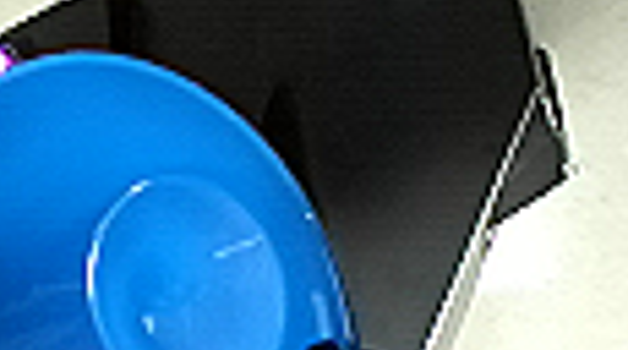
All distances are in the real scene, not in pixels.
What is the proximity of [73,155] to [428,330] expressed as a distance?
31.6 centimetres

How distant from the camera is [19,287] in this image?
0.177m

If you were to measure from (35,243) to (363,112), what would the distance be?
0.990 feet

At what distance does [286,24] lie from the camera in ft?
1.518

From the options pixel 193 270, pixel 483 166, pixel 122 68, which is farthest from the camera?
pixel 483 166

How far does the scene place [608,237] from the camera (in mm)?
644

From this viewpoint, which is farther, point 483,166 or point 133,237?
point 483,166

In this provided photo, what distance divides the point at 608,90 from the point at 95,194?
638 mm

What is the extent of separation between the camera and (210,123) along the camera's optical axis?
6.16 inches

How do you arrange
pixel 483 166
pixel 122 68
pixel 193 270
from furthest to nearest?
pixel 483 166
pixel 193 270
pixel 122 68

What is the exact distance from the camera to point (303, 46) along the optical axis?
1.494 ft

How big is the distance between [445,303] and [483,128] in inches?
5.44

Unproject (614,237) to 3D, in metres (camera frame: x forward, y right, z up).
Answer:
(0.643, 0.363, -0.075)

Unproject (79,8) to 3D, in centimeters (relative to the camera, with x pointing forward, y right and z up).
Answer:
(57.8, -29.2, 20.7)

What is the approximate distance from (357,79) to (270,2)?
121 mm

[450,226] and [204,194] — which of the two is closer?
[204,194]

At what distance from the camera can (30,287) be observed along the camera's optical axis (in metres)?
0.179

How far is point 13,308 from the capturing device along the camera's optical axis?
17.5 centimetres

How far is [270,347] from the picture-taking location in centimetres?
17.6

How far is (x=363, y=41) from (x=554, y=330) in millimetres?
466

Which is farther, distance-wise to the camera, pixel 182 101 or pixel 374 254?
pixel 374 254

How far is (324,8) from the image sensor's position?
17.83 inches

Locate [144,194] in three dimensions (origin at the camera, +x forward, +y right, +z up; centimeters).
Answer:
(18.8, -6.6, -0.8)
